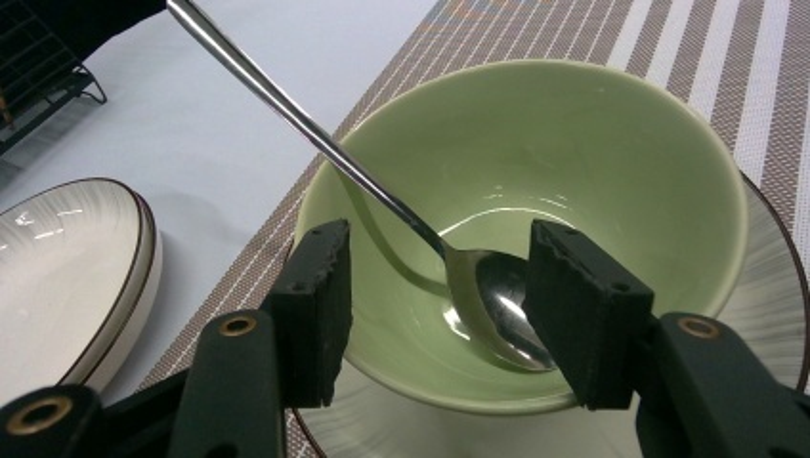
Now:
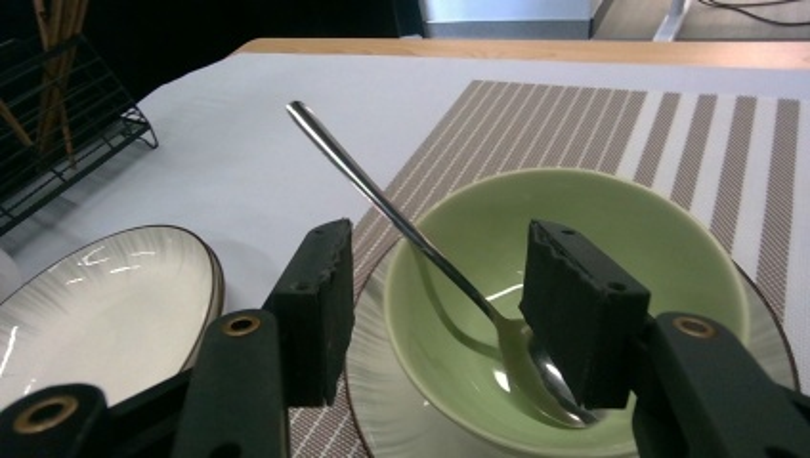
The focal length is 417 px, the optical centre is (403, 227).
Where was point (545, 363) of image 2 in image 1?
[498, 295]
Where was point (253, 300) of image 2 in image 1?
[197, 254]
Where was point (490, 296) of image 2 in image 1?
[443, 231]
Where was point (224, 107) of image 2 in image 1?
[176, 54]
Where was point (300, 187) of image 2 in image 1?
[252, 130]
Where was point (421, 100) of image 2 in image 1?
[383, 24]
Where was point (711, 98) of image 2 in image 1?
out of view
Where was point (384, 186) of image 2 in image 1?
[341, 120]
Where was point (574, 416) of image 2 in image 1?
[535, 358]
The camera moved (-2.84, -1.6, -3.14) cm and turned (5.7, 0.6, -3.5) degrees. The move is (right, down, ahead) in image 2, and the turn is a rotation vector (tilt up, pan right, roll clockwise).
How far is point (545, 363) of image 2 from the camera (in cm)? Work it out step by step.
In image 1: (498, 295)
Lens distortion: small
Corrected for the turn = (498, 295) rotated by (-5.7, -0.6, 3.5) degrees = (490, 344)
Parallax in x = 490 - 545 = -55 px
Pixels from centre = 490 - 403 = 87 px
Depth = (focal length * move right - pixels from centre * move ahead) / parallax = (417 * (-2.84) - 87 * (-3.14)) / (-55) = (-1184.28 - (-273.18)) / (-55) = -911.1 / (-55) = 16.6 cm
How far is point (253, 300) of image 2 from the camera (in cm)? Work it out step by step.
In image 1: (197, 254)
Lens distortion: small
Corrected for the turn = (197, 254) rotated by (-5.7, -0.6, 3.5) degrees = (187, 283)
Parallax in x = 187 - 253 = -66 px
Pixels from centre = 187 - 403 = -216 px
Depth = (focal length * move right - pixels from centre * move ahead) / parallax = (417 * (-2.84) - (-216) * (-3.14)) / (-66) = (-1184.28 - 678.24) / (-66) = -1862.52 / (-66) = 28.2 cm
